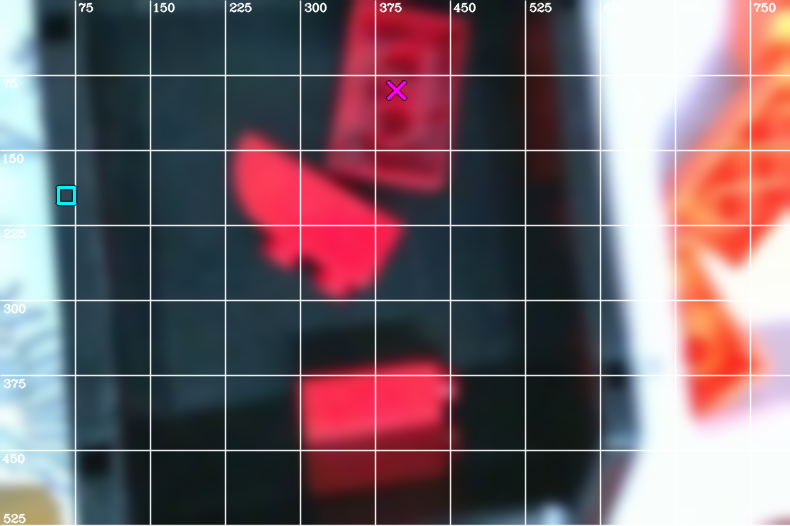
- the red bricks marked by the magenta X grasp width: 3.4 cm
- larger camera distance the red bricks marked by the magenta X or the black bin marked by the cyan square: the red bricks
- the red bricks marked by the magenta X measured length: 5.0 cm
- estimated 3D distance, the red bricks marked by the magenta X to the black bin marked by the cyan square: 9.8 cm
